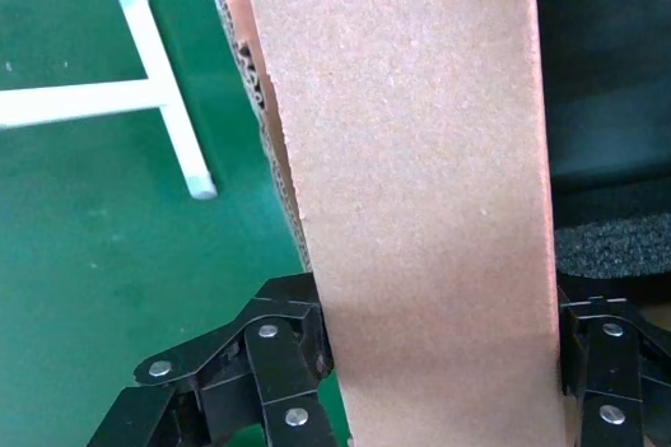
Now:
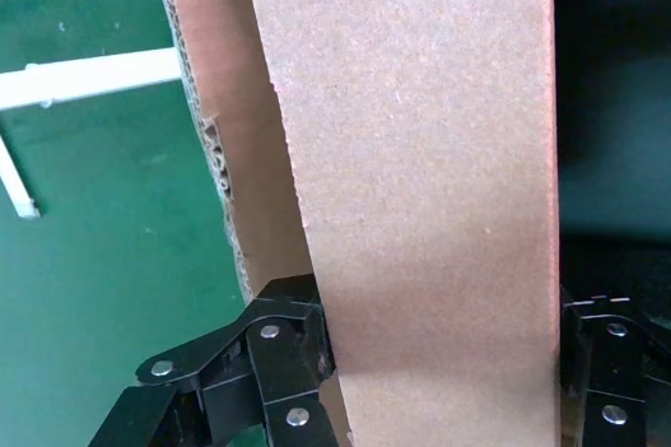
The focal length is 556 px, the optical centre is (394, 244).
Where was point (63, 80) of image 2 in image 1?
[11, 110]
